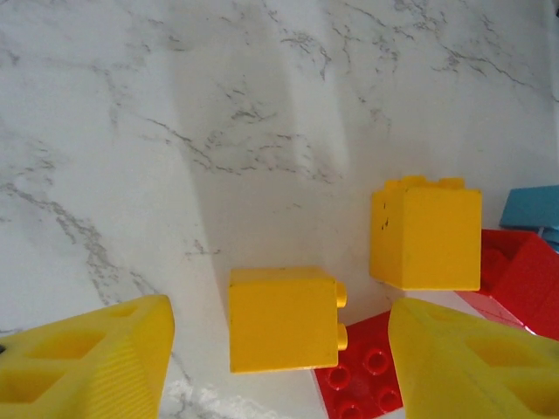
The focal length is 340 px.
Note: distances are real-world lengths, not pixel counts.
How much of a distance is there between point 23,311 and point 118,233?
0.160 ft

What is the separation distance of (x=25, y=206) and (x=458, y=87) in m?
0.200

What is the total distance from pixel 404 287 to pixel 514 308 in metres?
0.045

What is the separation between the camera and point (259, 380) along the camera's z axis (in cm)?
14.9

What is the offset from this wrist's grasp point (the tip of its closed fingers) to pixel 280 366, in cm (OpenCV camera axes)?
(0.0, 2.5, 2.3)

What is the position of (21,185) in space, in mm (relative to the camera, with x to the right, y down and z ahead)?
(-106, -9, 139)

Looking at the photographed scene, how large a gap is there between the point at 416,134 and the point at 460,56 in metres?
0.046

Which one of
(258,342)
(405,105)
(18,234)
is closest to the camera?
(258,342)

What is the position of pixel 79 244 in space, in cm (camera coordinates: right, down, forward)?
(-8.3, 1.5, 14.1)

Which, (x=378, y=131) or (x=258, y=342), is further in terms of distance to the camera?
(x=378, y=131)

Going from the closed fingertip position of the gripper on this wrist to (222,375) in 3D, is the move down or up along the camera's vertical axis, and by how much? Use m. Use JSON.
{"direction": "down", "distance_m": 0.043}

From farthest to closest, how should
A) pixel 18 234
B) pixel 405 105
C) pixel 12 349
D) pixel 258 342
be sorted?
pixel 405 105, pixel 18 234, pixel 258 342, pixel 12 349

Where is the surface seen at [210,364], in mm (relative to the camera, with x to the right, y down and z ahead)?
(-29, 67, 147)

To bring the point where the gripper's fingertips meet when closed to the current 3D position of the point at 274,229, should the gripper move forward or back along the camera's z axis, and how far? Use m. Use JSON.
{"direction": "forward", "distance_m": 0.056}

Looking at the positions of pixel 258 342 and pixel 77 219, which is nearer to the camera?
pixel 258 342

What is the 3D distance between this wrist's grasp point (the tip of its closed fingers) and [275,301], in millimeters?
24

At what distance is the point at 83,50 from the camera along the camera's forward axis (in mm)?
143

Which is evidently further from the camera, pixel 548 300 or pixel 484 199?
pixel 484 199

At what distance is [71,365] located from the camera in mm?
59

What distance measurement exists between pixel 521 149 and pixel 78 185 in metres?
0.206

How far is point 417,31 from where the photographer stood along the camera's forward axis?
0.530 ft

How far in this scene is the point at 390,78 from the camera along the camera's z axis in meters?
0.159

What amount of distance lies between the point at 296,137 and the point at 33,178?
11.2 centimetres

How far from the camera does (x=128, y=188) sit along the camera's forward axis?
0.144 metres

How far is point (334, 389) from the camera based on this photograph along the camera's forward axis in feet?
0.427

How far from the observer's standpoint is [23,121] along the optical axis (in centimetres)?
14.0

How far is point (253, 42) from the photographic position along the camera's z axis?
152 millimetres
